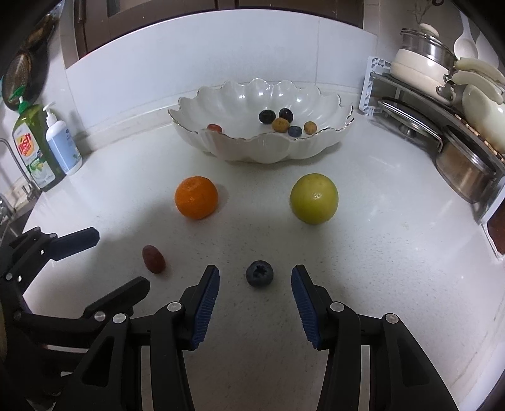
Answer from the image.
- If the camera were pointing due north, would the dark red grape near column 153, row 259 be east or west of the yellow-green fruit near column 314, row 199?
- West.
- If held right in front of the wrist camera, which would block more of the view, the yellow-green fruit near column 314, row 199 or the blueberry?
- The yellow-green fruit.
- Suppose the yellow-green fruit near column 314, row 199 and the blueberry traded containers that were each made to measure. Which would end up with spare room, the blueberry or the yellow-green fruit near column 314, row 199?
- The blueberry.
- Tracing a straight line with your finger from the dark red grape near column 153, row 259 toward the blueberry, do you move left or right?
- Right.
